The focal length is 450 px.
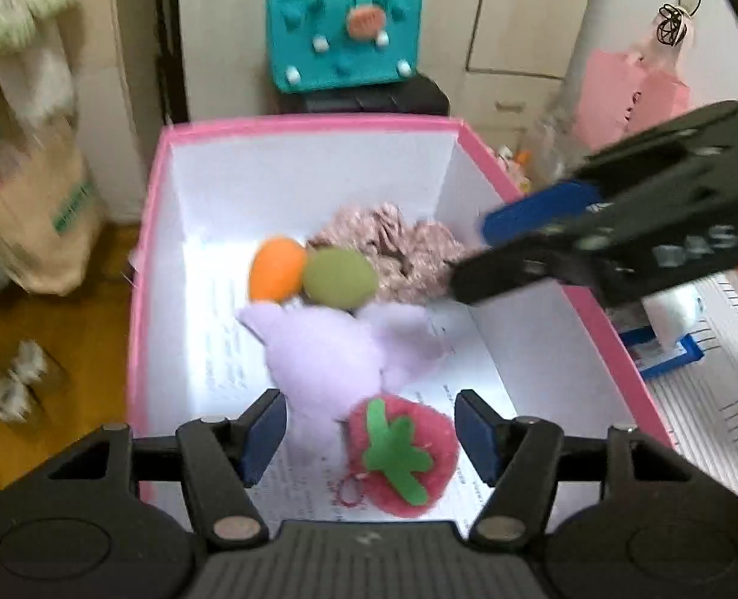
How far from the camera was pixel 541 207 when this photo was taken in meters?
0.183

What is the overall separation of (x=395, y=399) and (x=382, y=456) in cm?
3.2

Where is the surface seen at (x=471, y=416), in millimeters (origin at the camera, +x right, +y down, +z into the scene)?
(30, 34, 125)

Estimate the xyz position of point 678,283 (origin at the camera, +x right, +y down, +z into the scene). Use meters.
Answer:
(0.081, -0.004, 0.098)

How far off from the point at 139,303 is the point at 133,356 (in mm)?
25

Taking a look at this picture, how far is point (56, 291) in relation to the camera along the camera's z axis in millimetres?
864

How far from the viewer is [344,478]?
0.762 feet

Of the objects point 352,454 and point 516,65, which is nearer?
point 352,454

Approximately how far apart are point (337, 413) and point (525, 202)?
0.143m

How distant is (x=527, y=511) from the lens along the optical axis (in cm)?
6.5

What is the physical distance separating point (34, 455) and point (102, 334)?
1.224 ft

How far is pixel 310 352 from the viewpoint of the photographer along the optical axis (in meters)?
0.249

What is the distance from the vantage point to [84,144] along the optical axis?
0.995 metres

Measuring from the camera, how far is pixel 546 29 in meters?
0.999

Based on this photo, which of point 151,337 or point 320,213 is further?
point 320,213

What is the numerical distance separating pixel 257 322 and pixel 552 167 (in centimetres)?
118.0

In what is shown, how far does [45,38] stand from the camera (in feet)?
2.230

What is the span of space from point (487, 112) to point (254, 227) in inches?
42.51

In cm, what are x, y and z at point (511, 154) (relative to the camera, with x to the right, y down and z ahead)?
(43.7, -44.4, 128.1)

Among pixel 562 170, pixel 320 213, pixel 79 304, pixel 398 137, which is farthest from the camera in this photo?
pixel 562 170

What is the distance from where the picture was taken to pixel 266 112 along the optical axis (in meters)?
0.992

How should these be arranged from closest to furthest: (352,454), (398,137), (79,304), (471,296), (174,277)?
1. (471,296)
2. (352,454)
3. (174,277)
4. (398,137)
5. (79,304)

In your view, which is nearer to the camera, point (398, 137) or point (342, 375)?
point (342, 375)
